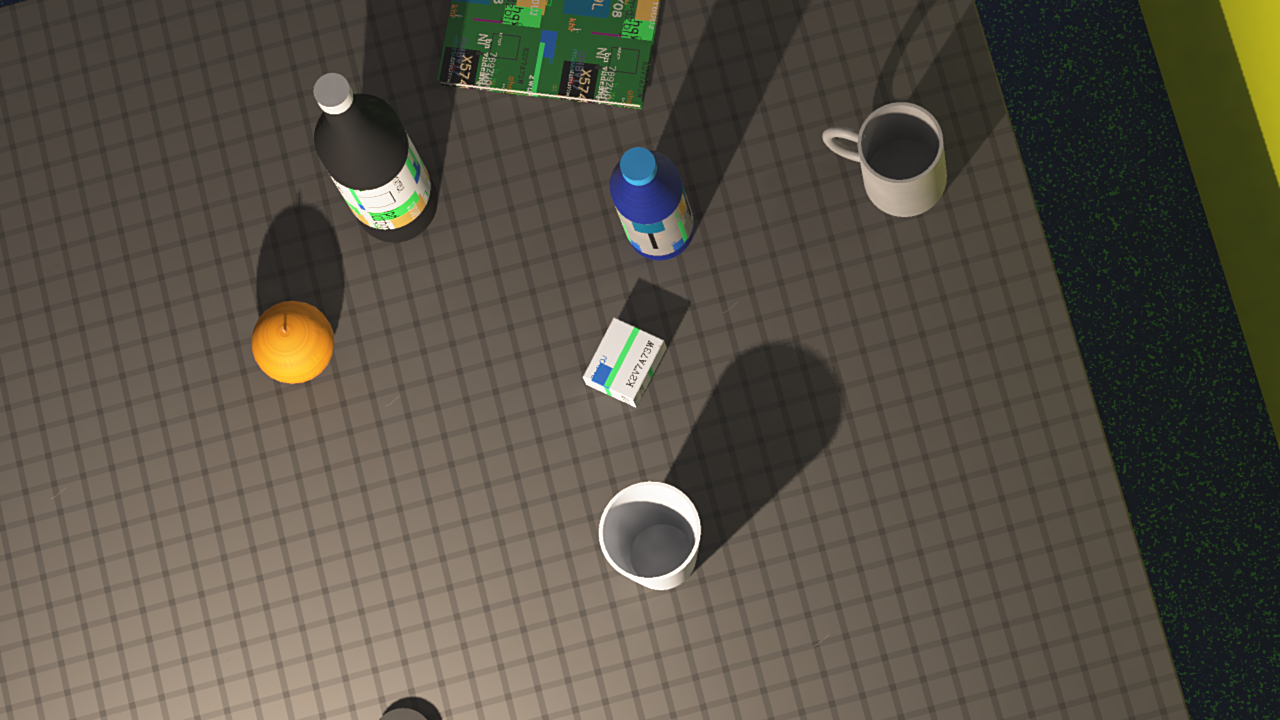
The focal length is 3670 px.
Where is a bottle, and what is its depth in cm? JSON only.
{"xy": [652, 204], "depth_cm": 313.8}
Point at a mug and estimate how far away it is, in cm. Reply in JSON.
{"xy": [897, 157], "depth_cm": 326.4}
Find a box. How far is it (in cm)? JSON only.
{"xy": [624, 362], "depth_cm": 321.9}
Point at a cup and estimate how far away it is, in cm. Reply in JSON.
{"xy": [651, 534], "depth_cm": 319.7}
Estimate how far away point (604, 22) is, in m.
3.323
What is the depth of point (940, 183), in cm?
322.1
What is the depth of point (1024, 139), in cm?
398.3
